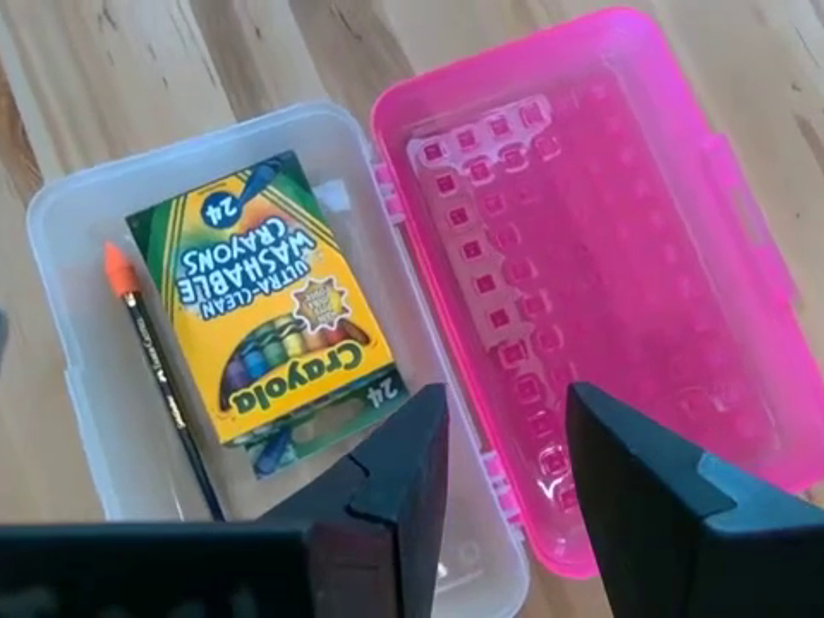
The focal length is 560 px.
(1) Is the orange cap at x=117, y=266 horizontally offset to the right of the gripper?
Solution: nope
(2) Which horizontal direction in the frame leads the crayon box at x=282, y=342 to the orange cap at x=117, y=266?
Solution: left
